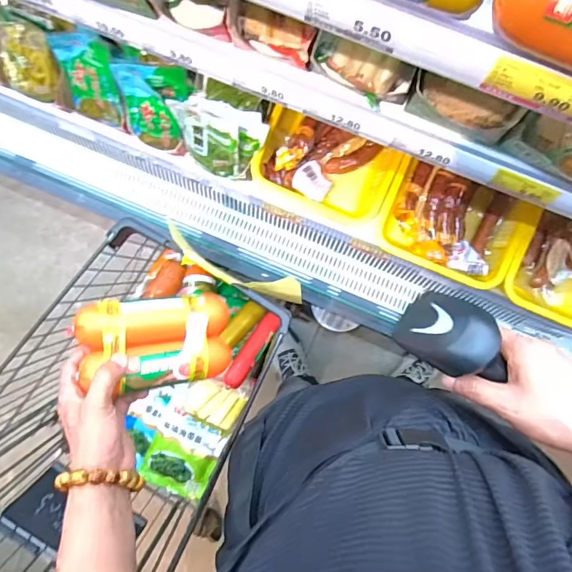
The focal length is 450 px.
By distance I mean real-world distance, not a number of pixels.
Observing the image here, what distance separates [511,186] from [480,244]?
1.085 feet

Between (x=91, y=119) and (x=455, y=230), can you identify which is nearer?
(x=455, y=230)

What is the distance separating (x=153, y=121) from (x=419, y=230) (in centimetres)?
60.4

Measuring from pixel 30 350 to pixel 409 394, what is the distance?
23.11 inches

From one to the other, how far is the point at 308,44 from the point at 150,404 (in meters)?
0.78

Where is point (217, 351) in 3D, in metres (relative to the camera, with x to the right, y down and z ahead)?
(-0.082, 0.079, 0.542)

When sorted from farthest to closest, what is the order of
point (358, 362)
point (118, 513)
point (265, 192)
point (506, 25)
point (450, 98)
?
point (358, 362) → point (265, 192) → point (450, 98) → point (118, 513) → point (506, 25)

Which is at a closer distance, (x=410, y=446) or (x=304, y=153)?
(x=410, y=446)

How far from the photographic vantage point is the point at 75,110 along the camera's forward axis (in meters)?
1.01

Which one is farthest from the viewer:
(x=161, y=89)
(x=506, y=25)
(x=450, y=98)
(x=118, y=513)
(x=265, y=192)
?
(x=265, y=192)

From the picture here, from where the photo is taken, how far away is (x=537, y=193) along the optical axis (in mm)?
646

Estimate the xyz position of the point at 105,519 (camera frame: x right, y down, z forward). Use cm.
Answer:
(-16.9, 21.9, 42.4)

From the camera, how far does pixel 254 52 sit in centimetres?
65.2

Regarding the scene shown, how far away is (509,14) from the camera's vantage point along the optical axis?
348 millimetres

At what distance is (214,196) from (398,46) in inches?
28.57

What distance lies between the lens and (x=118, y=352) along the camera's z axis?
1.595ft

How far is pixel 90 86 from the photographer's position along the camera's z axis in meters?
0.95

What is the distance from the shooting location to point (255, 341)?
906 millimetres

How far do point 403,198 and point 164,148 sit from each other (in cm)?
53.4

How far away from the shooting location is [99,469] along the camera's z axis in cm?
43.4

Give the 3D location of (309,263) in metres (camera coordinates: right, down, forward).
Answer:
(0.058, -0.055, 1.119)

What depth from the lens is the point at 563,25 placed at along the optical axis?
0.33 meters

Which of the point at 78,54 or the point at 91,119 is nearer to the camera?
the point at 78,54
